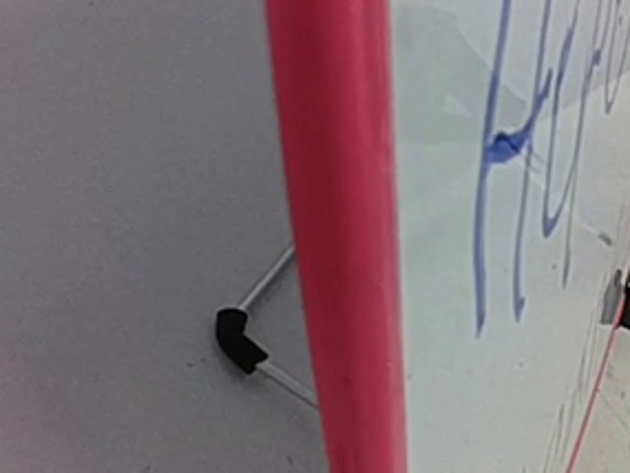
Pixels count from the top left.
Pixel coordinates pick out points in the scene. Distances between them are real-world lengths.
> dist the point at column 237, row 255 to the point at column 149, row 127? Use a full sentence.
In the real scene, the point at column 237, row 255 and the point at column 149, row 127 are separated by 6.8 centimeters, point to point.
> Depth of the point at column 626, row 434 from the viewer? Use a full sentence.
The point at column 626, row 434 appears at a camera distance of 35.0 centimeters.
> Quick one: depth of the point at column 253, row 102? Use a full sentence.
The point at column 253, row 102 sits 35.3 centimeters from the camera.
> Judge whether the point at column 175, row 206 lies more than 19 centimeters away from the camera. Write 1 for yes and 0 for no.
1
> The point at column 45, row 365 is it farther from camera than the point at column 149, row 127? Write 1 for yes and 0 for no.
0
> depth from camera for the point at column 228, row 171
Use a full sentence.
The point at column 228, row 171 appears at a camera distance of 32.5 centimeters.
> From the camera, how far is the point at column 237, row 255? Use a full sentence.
Relative to the camera, the point at column 237, row 255 sits at a depth of 30.5 centimeters.
